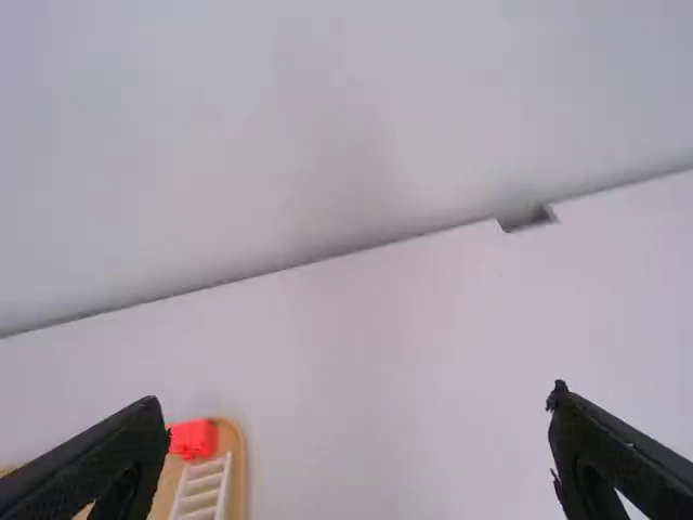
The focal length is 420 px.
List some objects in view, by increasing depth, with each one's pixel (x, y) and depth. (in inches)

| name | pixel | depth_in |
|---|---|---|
| red plastic block | [196, 438] | 14.4 |
| wooden tray | [231, 438] | 15.3 |

